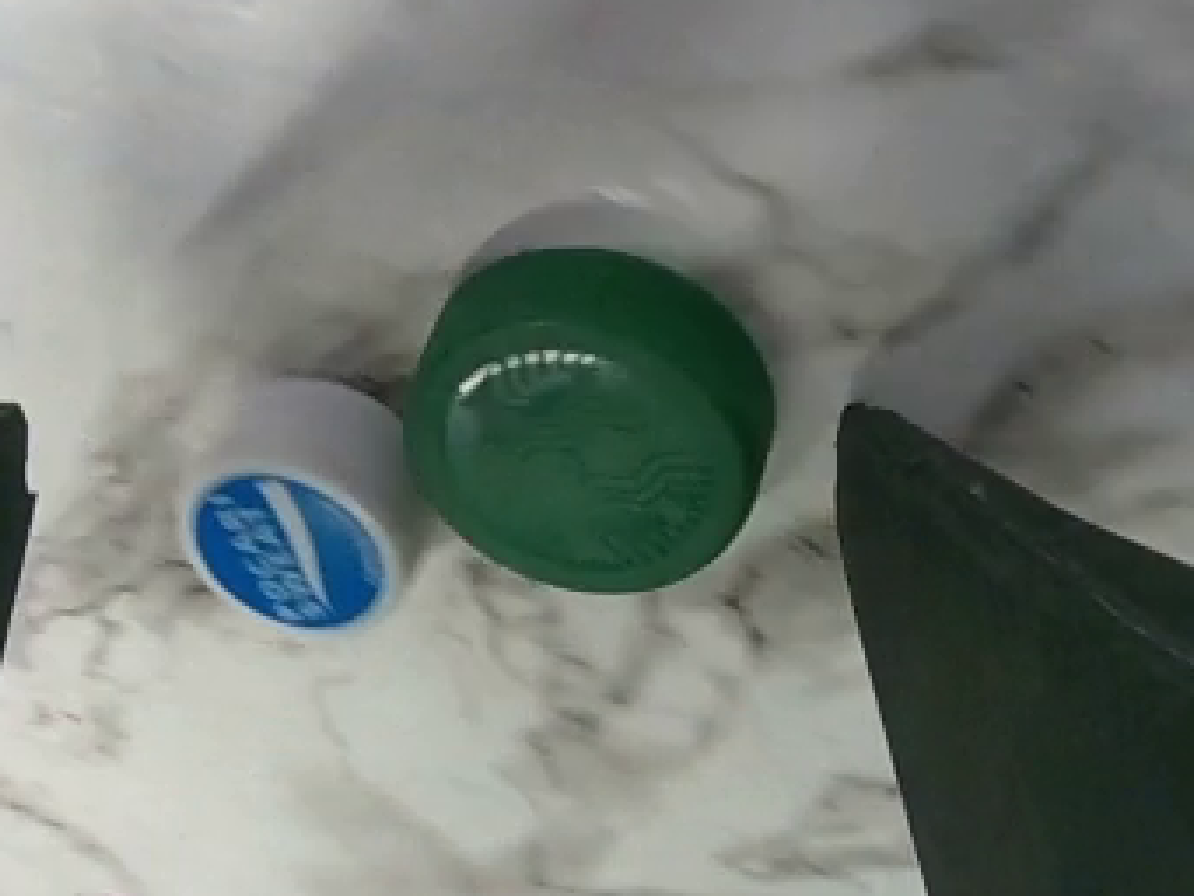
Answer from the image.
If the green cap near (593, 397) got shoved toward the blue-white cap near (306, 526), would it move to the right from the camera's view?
No.
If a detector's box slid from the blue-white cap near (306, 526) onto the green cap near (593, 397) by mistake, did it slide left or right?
Right.
